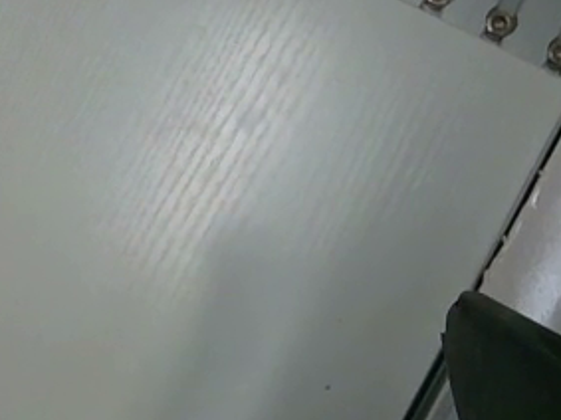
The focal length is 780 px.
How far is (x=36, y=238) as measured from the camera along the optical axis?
1.079ft

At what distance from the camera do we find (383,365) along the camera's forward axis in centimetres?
32.8

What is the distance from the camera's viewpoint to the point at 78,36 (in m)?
0.328

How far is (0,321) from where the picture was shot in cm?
32.9

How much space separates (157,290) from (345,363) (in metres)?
0.084

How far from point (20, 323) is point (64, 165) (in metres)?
0.071

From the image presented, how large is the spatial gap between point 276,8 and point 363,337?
0.467 feet

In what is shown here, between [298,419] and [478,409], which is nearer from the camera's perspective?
[478,409]

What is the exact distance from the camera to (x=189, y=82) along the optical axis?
0.328m

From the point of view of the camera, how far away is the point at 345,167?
0.328 m

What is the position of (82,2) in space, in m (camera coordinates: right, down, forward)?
(-0.086, -0.089, 0.328)

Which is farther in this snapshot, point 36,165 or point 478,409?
point 36,165

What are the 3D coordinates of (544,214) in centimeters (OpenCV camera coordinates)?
(10.6, 0.2, 32.4)

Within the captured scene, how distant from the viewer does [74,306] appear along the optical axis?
329mm

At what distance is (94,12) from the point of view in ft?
1.077

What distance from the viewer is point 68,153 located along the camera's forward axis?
1.078 feet

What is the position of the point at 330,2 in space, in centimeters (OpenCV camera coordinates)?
(2.0, -8.7, 32.8)

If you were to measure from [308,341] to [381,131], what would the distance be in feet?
0.304

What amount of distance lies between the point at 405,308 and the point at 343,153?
6.9 centimetres

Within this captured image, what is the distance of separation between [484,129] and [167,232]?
138 millimetres
